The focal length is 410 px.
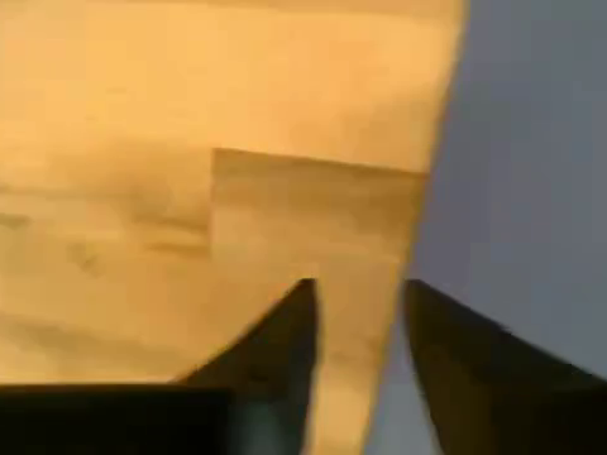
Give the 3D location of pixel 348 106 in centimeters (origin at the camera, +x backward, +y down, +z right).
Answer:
(-13.1, -3.8, 1.4)

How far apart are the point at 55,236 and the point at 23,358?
67 mm

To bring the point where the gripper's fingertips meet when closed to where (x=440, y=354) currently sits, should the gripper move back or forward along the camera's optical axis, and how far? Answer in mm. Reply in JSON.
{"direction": "back", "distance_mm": 31}

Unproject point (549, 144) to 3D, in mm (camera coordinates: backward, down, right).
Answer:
(-119, -25, 74)

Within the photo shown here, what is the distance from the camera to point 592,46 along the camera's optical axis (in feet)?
0.359

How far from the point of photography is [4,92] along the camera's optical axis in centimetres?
16.0

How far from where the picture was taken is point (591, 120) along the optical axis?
0.115m

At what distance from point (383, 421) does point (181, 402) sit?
0.478 ft

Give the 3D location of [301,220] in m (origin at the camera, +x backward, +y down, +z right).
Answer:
(-0.145, -0.002, 0.000)

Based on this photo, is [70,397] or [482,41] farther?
[482,41]

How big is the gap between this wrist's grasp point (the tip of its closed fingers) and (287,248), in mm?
48

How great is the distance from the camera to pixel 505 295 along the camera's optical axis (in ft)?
0.440

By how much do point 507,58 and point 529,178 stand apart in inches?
1.43

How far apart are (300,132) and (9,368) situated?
0.179 m

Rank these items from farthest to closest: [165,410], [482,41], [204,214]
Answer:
[204,214] > [482,41] > [165,410]

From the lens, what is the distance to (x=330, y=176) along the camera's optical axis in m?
0.138

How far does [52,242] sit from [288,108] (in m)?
0.114

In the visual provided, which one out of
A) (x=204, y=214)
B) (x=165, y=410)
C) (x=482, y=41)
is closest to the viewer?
(x=165, y=410)

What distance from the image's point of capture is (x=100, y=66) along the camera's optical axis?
148mm

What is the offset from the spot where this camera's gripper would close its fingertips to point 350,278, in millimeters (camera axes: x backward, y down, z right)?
(-38, -1, 0)

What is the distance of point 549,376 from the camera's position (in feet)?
0.187

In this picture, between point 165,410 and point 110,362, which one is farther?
point 110,362

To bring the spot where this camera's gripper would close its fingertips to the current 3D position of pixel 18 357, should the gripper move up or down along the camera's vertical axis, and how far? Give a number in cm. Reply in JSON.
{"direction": "down", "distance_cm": 4.0}

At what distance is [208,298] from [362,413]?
75mm

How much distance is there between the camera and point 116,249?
0.166 meters

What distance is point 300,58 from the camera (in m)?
0.131
